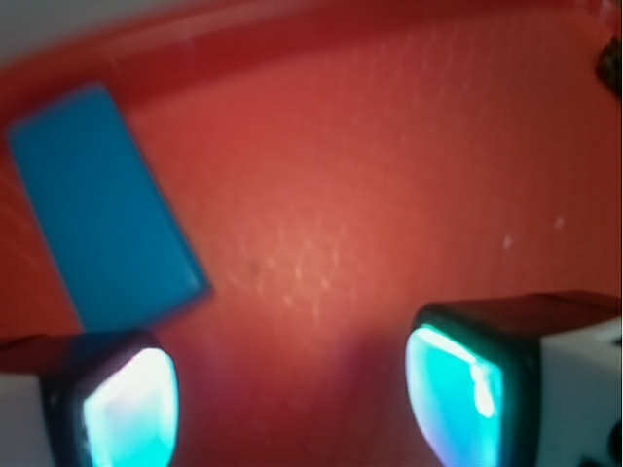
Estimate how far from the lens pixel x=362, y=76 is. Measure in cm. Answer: approx. 11.8 cm
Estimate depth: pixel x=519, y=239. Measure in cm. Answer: approx. 11.1 cm
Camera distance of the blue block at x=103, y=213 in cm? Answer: approx. 9.4 cm
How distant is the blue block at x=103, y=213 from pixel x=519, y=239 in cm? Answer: approx. 13.9 cm
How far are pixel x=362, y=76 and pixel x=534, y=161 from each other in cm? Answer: approx. 7.4 cm
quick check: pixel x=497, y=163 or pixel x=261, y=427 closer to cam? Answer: pixel x=261, y=427
